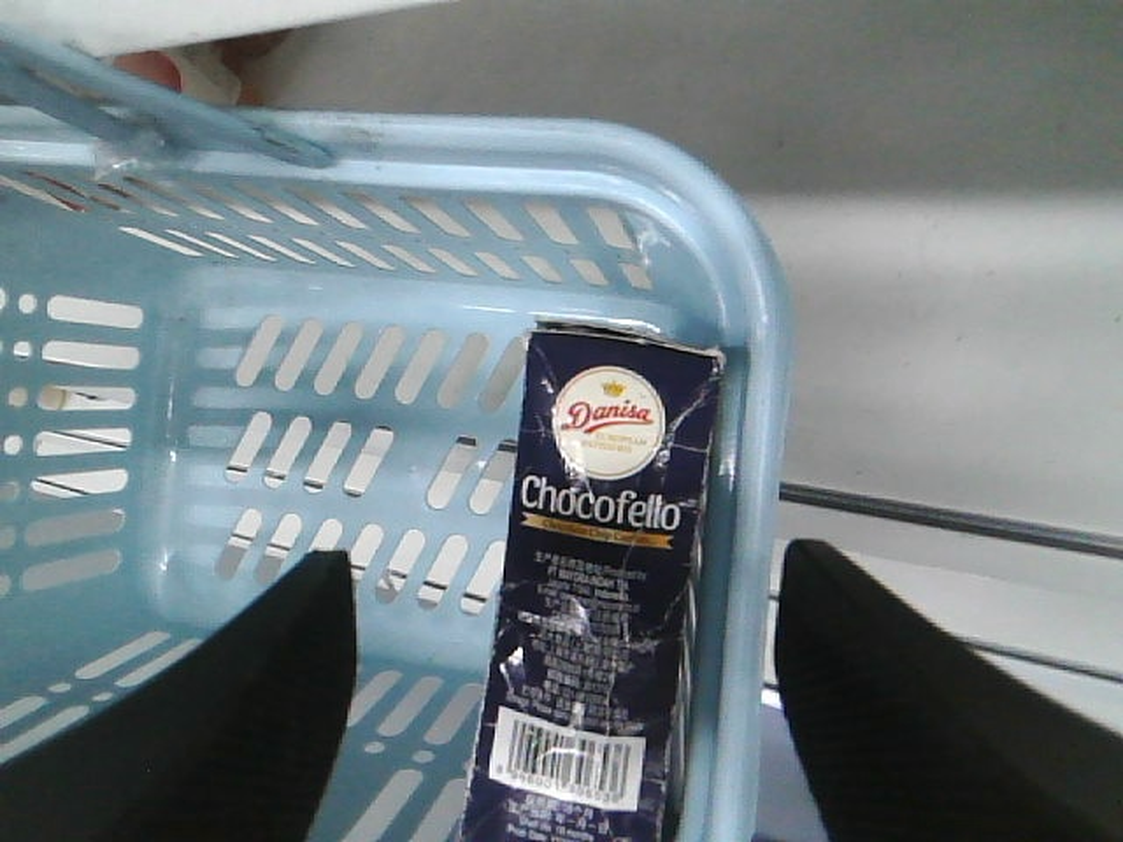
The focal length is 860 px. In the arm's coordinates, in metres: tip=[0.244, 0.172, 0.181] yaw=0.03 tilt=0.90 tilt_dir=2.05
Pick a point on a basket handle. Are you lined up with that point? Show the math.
Basket handle: pixel (48, 78)
Where the gripper would land if it went straight down: (721, 669)
Offset right in the picture ≈ -0.105 m
Offset up in the picture ≈ 0.112 m
Picture right, in the arm's axes = (cos(yaw), sin(yaw)) = (cos(0.03), sin(0.03)) = (1.000, 0.030)
Picture up, in the arm's axes = (-sin(yaw), cos(yaw)) = (-0.030, 1.000)
Move = offset right × picture right + offset up × picture up = -0.105 × (1.000, 0.030) + 0.112 × (-0.030, 1.000) = (-0.108, 0.109) m
Goal = tip + move = (0.244, 0.172) + (-0.108, 0.109) = (0.136, 0.281) m
Length of the move = √((-0.108)² + 0.109²) = 0.153 m
Lined up (within 0.02 m)? 0.153 ≥ 0.02, so no
